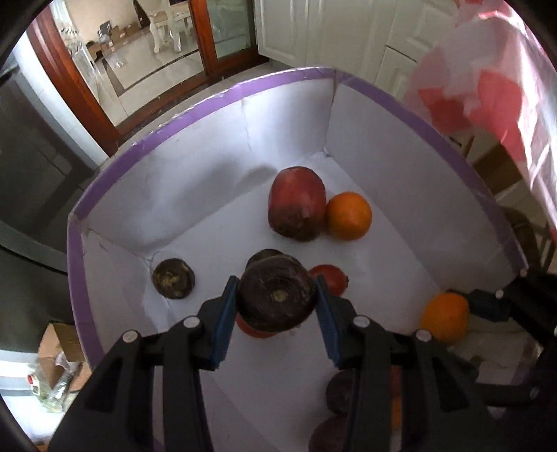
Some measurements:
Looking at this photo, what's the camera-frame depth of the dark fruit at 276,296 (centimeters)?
That's 10 cm.
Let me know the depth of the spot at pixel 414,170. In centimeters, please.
The camera is 15 cm from the spot at pixel 414,170.
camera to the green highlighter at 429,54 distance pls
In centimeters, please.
This photo doesn't show any green highlighter.
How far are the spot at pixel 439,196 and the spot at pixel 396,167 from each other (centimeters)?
Around 5 cm, point to point.
